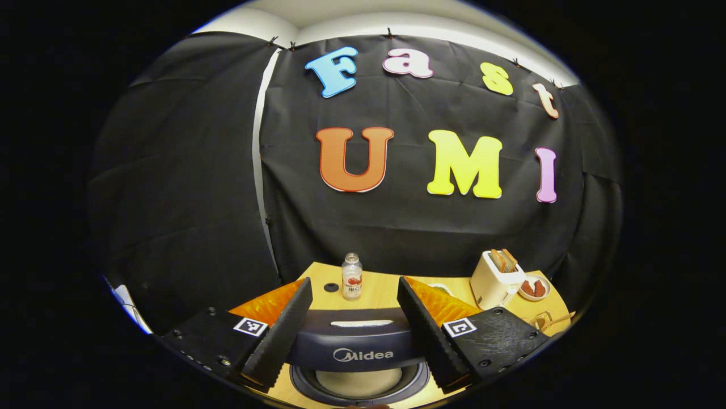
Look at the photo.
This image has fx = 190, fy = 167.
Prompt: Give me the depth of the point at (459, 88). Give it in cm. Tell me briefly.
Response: Depth: 50.6 cm.

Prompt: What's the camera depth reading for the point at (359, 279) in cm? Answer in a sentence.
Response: The camera is 49.6 cm from the point at (359, 279).

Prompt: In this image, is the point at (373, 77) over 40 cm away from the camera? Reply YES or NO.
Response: YES.

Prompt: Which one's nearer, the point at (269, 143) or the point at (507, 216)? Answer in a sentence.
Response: The point at (507, 216) is nearer.

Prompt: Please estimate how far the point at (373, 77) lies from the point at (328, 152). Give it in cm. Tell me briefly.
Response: Approximately 41.7 cm.

